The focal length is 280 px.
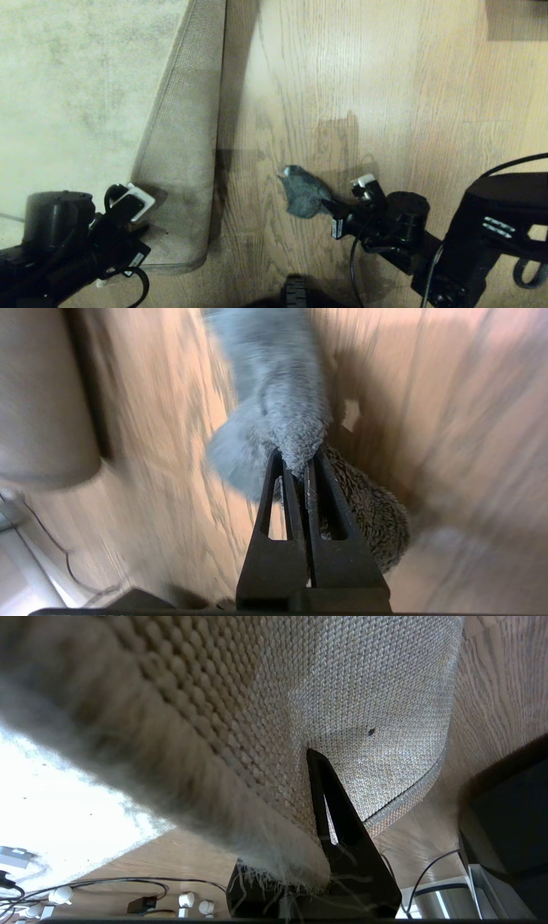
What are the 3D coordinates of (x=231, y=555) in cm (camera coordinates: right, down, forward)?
(-4.9, 10.8, 32.2)

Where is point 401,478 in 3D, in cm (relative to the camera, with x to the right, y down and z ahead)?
(7.1, 0.9, 15.7)

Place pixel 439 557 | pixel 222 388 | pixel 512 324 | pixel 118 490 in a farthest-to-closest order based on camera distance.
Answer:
pixel 118 490, pixel 222 388, pixel 439 557, pixel 512 324

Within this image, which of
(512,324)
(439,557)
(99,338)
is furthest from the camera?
(99,338)

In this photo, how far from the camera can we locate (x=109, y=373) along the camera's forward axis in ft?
0.952

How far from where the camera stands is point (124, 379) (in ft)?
0.919

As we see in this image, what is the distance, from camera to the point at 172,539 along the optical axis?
15.85 inches

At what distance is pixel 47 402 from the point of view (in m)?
0.288

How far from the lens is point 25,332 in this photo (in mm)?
245

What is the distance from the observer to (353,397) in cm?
15.1

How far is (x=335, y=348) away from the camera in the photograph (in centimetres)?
14.4

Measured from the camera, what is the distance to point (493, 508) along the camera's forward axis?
13.7cm

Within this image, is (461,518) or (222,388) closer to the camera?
(461,518)

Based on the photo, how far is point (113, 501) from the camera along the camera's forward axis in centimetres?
47.1

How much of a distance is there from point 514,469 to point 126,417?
0.338 meters

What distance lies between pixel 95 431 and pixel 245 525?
25.9cm

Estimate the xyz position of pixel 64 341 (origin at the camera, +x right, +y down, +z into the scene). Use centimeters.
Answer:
(-21.0, -12.1, 28.0)

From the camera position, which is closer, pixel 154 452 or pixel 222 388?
pixel 222 388

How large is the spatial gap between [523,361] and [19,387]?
373 mm

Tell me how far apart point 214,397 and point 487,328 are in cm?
17.3

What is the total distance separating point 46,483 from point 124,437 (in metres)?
0.107

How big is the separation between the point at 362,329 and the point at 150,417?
9.09 inches

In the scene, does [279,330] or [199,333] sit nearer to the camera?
[279,330]
